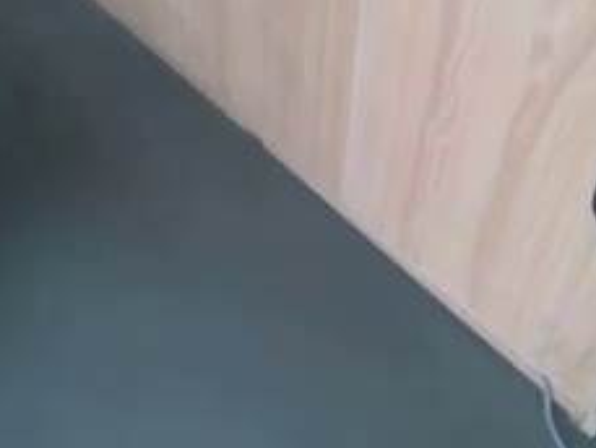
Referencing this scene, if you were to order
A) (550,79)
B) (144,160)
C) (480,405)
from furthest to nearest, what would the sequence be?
(144,160), (480,405), (550,79)

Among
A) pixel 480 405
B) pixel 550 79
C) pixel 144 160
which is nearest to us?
pixel 550 79

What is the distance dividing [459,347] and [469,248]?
151 millimetres

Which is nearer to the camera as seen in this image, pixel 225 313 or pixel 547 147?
pixel 547 147

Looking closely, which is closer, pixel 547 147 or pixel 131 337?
pixel 547 147

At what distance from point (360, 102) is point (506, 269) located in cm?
24.5

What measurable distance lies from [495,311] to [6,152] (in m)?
0.731

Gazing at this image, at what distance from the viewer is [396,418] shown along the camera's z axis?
1.023 metres

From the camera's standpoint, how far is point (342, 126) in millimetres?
1049

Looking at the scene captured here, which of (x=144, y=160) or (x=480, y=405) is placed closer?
(x=480, y=405)

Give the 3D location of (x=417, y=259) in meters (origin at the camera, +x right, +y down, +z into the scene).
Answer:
(0.147, 0.042, 1.075)

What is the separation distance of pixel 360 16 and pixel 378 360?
0.411m

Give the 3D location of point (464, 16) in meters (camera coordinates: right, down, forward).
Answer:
(0.155, -0.193, 0.818)

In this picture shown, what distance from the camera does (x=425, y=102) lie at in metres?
0.918

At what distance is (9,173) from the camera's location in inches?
48.48

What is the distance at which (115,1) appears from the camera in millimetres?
1338

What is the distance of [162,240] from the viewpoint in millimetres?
1157

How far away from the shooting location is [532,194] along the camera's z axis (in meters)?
0.872

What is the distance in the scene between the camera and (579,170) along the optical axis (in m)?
0.813

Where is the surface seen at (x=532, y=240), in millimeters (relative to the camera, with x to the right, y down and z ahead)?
(239, 17, 908)

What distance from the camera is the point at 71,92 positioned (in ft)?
4.314

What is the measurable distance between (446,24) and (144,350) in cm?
53.1

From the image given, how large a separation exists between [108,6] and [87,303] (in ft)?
1.724
